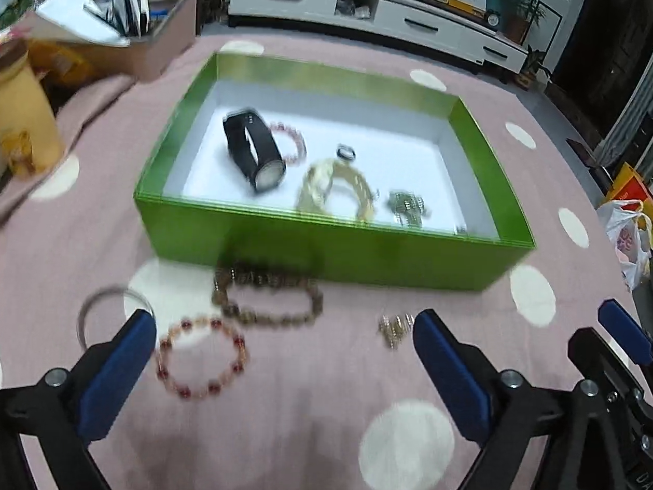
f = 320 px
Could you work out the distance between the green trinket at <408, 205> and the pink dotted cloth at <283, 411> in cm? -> 20.2
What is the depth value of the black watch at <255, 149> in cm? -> 24.8
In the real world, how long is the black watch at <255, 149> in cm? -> 7.2
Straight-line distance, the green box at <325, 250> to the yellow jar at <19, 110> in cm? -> 29.4
